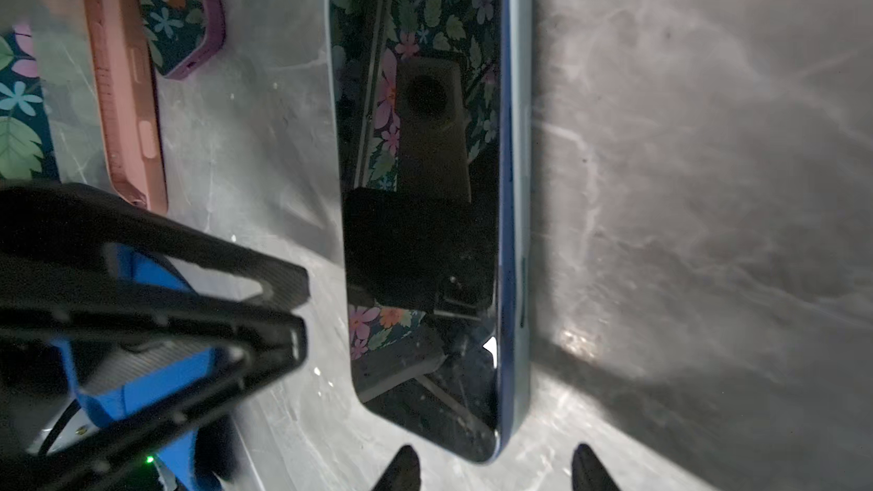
Turning the image 90 degrees clockwise, in which half would the salmon case at (127, 84) land, top or bottom? top
If the purple-cased phone at (183, 12) is the target, is a rightward correction in the camera view the wrong move? yes
If this photo were flipped top-to-bottom, on which side would the salmon case at (127, 84) appear, right or left? left
